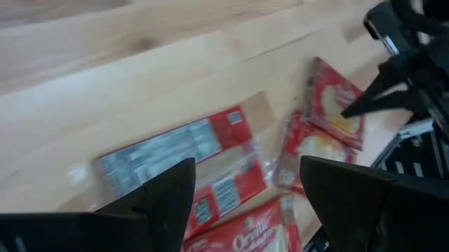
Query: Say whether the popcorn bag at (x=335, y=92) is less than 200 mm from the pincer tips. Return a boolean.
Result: false
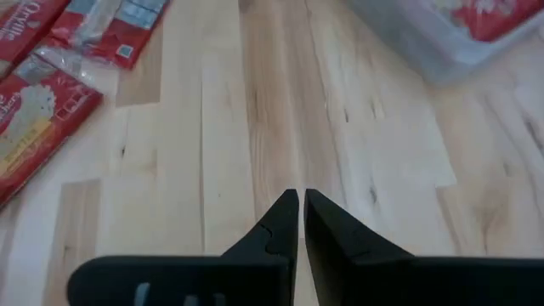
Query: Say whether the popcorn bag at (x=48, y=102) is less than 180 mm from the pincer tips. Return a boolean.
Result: false
